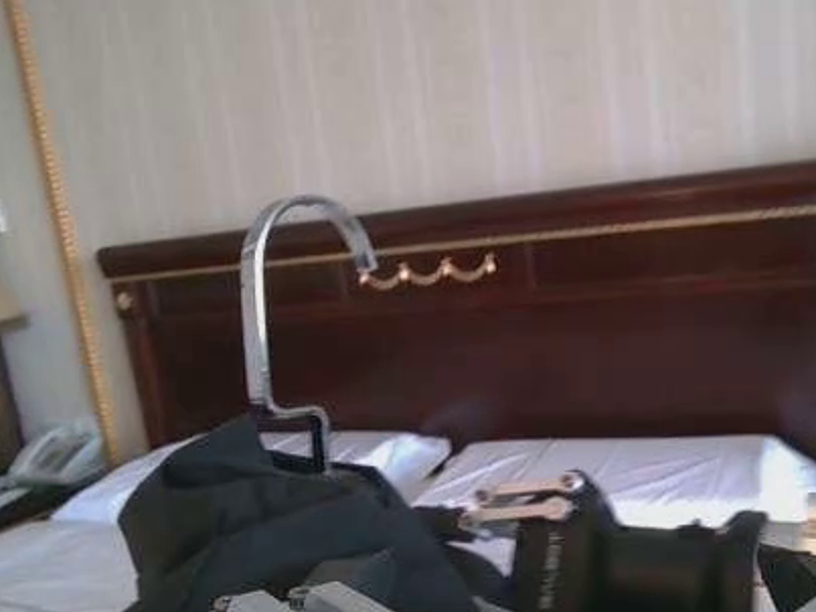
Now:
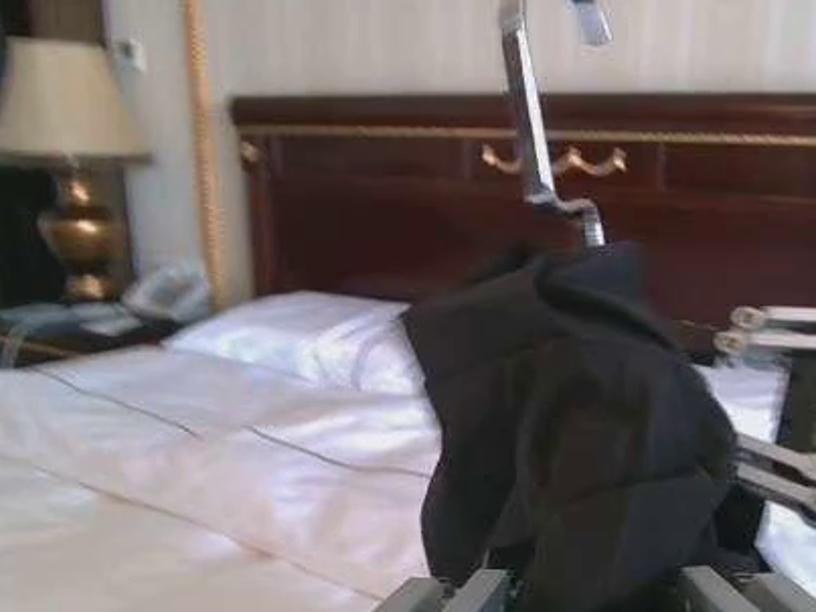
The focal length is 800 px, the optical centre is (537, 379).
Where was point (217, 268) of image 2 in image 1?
[108, 421]
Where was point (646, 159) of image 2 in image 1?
[516, 259]
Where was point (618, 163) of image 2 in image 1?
[490, 267]
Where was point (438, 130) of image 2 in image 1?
[310, 257]
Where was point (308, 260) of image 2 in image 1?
[200, 401]
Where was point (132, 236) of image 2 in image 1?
[16, 401]
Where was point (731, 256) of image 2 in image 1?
[612, 341]
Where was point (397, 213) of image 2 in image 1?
[282, 343]
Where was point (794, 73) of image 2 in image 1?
[640, 161]
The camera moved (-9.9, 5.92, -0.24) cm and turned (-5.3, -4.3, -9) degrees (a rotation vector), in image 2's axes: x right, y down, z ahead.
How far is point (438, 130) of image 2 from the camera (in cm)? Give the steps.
In image 1: (310, 257)
Lens distortion: small
Without the rotation = (310, 257) rotated by (5.3, 4.3, 9) degrees = (397, 153)
Disparity in x = 397 − 438 = -41 px
Pixels from centre = 397 − 537 = -140 px
Depth = (focal length × move right − pixels from centre × move ahead) / disparity = (800 × (-9.9) − (-140) × (-0.24)) / (-41) = (-7920 − 33.6) / (-41) = -7953.6 / (-41) = 194.0 cm
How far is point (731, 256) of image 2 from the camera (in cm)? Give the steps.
In image 1: (612, 341)
Lens distortion: small
Without the rotation = (612, 341) rotated by (5.3, 4.3, 9) degrees = (685, 283)
Disparity in x = 685 − 731 = -46 px
Pixels from centre = 685 − 537 = 148 px
Depth = (focal length × move right − pixels from centre × move ahead) / disparity = (800 × (-9.9) − 148 × (-0.24)) / (-46) = (-7920 − (-35.52)) / (-46) = -7884.48 / (-46) = 171.4 cm
